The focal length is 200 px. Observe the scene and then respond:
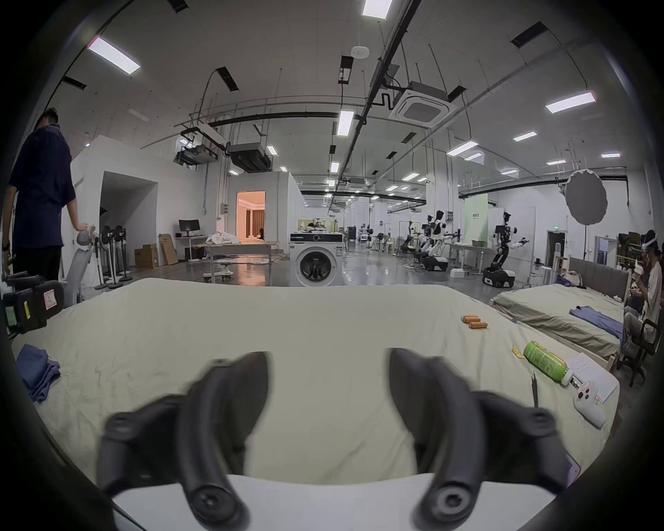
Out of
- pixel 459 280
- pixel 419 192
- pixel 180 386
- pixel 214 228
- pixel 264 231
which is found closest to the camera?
pixel 180 386

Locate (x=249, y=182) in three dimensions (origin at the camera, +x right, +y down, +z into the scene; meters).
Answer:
(-3.081, -3.127, 6.532)

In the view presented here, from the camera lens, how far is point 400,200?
7655 millimetres

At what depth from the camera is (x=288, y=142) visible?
728.7 cm

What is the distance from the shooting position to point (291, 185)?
7.172 m

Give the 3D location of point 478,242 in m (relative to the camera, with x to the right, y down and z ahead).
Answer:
(3.733, -0.604, 4.099)

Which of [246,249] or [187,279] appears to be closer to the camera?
[246,249]

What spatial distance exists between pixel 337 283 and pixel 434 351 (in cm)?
183.0

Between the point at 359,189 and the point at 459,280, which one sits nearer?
the point at 459,280

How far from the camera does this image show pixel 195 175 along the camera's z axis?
5.390 m

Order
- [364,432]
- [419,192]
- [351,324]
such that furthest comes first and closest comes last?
1. [419,192]
2. [351,324]
3. [364,432]

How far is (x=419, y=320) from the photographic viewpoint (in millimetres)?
640

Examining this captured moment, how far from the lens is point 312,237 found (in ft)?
7.015

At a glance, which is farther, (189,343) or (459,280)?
(459,280)

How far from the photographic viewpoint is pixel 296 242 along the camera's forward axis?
6.996ft

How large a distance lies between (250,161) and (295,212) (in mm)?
2917

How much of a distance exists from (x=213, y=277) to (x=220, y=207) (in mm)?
5101

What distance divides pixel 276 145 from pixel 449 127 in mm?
7132

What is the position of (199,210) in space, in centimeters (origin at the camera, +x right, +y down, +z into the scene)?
(-475.8, -199.6, 581.0)

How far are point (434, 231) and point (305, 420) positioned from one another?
529.8 cm

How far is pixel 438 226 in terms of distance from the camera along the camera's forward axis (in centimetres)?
445.3

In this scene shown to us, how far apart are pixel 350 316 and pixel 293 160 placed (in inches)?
344.67

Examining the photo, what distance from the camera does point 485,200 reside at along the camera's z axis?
12.762ft
